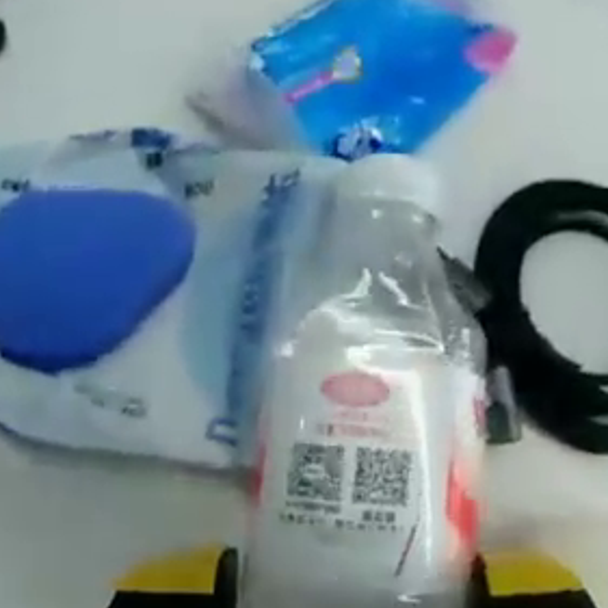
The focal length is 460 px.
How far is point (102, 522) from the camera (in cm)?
13.4
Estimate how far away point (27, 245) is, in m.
0.152
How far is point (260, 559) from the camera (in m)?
0.087
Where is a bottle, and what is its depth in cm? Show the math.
Location: (368, 468)
Edges: (260, 451), (478, 466)
Size in pixels = sqrt((478 - 260)**2 + (466 - 451)**2) = 219 px
Physical size ~ 4.6 cm
Depth = focal length * physical size / size in pixels = 460 * 4.6 / 219 = 9.7 cm
